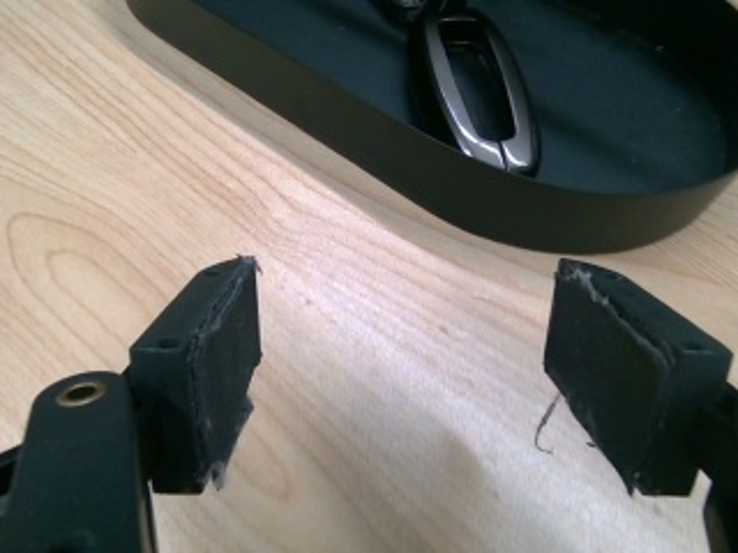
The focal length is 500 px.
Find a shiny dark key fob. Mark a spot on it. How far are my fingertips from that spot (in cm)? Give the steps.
Where the fingertips would meet: at (402, 314), depth ≈ 11.2 cm
Shiny dark key fob: at (471, 91), depth ≈ 19.1 cm
Ahead = object depth − fingertip depth = 19.1 − 11.2 = 7.9 cm
Right of the fingertips ≈ 3.3 cm
Down from the fingertips ≈ -8.0 cm
Distance = √(ahead² + right² + down²) = √(7.9² + 3.3² + (-8.0)²) = 11.7 cm
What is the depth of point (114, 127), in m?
0.186
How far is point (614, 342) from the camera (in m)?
0.080
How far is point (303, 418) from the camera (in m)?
0.133
